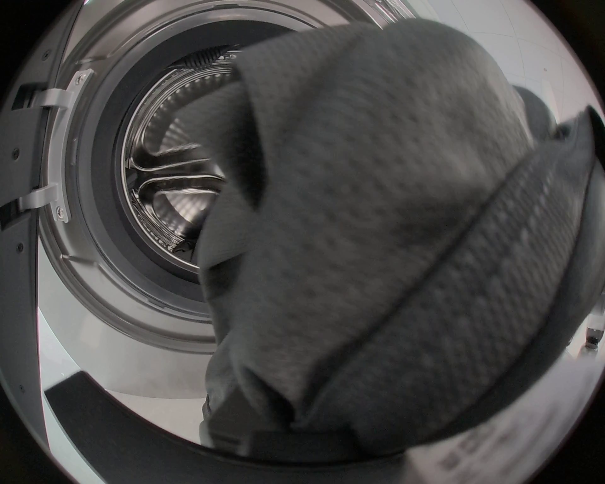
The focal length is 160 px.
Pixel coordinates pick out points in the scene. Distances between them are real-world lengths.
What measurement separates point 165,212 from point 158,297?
302 millimetres

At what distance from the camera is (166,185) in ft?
0.99

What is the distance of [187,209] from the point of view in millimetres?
353

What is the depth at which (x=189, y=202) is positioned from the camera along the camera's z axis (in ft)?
1.14

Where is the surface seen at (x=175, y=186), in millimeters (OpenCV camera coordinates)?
(-296, -127, 314)

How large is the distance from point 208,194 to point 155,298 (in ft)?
0.98

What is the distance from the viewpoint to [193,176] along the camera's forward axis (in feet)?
1.05

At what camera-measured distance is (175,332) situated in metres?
0.15

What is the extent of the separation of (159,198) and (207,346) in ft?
1.14

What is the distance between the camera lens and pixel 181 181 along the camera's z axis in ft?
1.03

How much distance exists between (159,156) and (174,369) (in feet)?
1.37

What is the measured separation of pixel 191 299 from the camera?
15.2 centimetres

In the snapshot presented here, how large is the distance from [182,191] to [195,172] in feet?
0.18

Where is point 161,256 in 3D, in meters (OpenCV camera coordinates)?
(-0.173, 0.019, 0.162)

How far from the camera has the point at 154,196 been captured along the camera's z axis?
29.8 centimetres

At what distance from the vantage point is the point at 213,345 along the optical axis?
0.18 m

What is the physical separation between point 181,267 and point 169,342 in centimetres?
9.8

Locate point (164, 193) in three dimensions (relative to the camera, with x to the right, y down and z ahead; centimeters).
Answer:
(-32.7, -11.4, 30.8)
